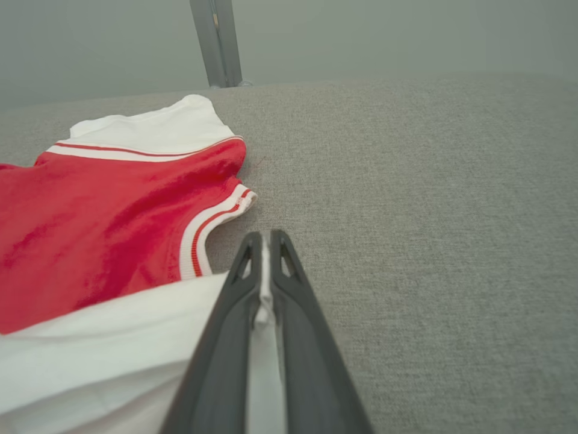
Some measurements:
Could you estimate how far the spot at 430,160 is from the camera? Report lengths in cm. Answer in JSON. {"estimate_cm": 22.9}
hey which is further back, the spot at 381,353 or the spot at 164,80
Answer in JSON. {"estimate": "spot at 164,80"}
Of the spot at 409,105 and the spot at 464,320, which has the smaller depth? Answer in JSON. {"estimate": "spot at 464,320"}
How much distance separates the camera from the spot at 18,232? Report lengths in cm. Answer in JSON. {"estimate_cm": 16.9}
I want to know how far the spot at 457,243 is from the camera. Report lengths in cm. Answer in JSON. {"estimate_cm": 17.9}
The spot at 409,105 is how far from the spot at 464,320? Report lengths in cm. Answer in JSON. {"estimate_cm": 20.9}
